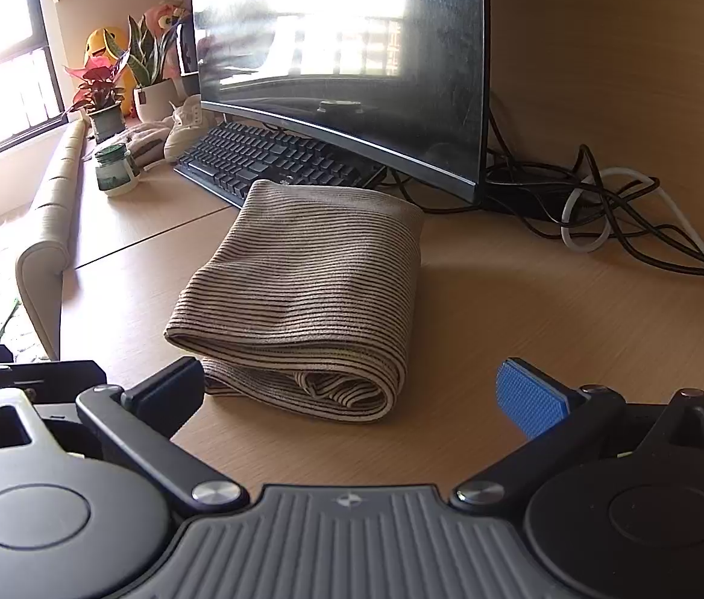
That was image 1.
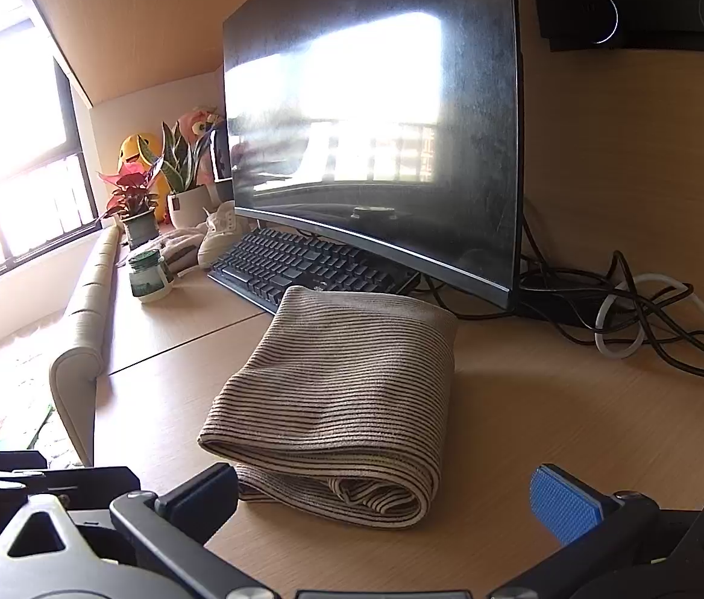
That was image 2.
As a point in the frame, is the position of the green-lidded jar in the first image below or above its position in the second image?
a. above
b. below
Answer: a
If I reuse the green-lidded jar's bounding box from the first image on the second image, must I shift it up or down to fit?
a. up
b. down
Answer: b
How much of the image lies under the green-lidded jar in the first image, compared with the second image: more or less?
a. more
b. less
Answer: a
